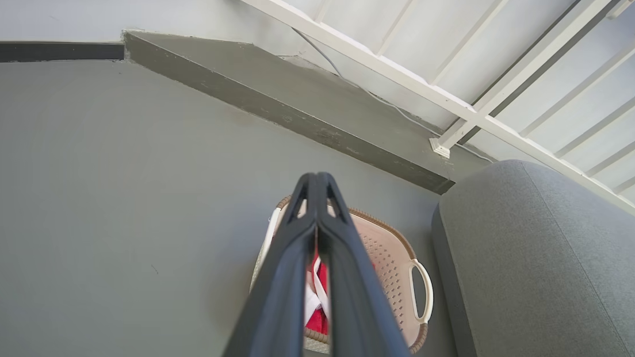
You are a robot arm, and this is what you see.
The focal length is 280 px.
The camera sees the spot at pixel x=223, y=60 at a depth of 756 millimetres.
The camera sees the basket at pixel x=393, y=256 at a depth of 562 millimetres.
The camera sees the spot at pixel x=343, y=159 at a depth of 853 millimetres.
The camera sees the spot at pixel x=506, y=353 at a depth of 469 millimetres.
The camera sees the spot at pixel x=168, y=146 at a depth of 595 millimetres.
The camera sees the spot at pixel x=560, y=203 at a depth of 537 millimetres.
